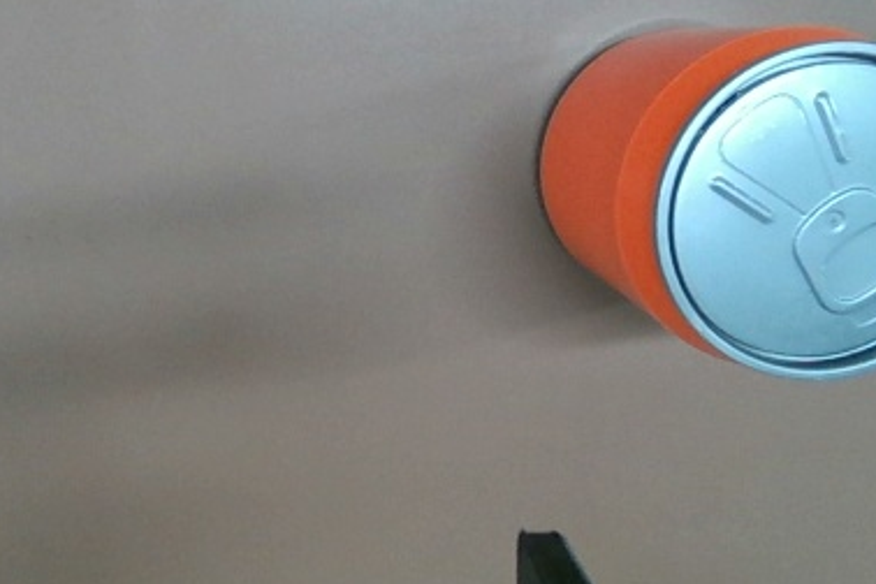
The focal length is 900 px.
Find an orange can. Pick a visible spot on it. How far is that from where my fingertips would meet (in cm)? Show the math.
Where the fingertips would meet: at (254, 548), depth ≈ 16.4 cm
Orange can: at (784, 188), depth ≈ 42.1 cm
Ahead = object depth - fingertip depth = 42.1 - 16.4 = 25.7 cm
Right of the fingertips ≈ 23.3 cm
Down from the fingertips ≈ -7.5 cm
Distance = √(ahead² + right² + down²) = √(25.7² + 23.3² + (-7.5)²) = 35.5 cm
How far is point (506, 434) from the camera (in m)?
0.665
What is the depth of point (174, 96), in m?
0.618
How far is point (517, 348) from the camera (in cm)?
65.2
